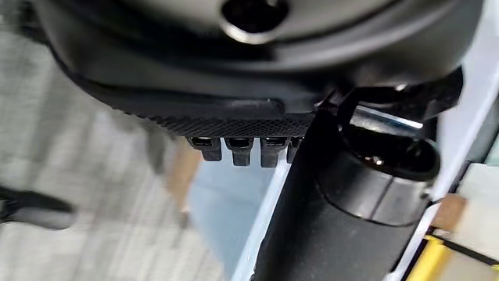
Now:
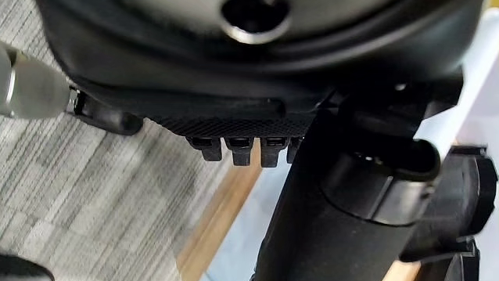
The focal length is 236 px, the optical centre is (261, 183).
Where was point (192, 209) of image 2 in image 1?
hidden
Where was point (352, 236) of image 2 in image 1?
on the gripper
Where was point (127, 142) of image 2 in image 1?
hidden
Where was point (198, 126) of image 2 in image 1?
on the gripper
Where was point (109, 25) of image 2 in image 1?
on the gripper
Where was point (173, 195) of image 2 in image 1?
hidden
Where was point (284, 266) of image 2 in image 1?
on the gripper
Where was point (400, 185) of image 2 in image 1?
on the gripper
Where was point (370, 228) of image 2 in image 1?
on the gripper
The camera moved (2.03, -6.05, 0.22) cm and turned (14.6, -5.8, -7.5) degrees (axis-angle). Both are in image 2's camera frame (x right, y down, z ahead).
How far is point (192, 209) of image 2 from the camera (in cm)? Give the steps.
Same point in image 1: hidden, so can't triangulate
Estimated depth ≈ 60.3 cm
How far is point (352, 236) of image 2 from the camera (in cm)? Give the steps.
Same point in image 1: it moves with the camera, so can't triangulate
Estimated depth ≈ 6.0 cm
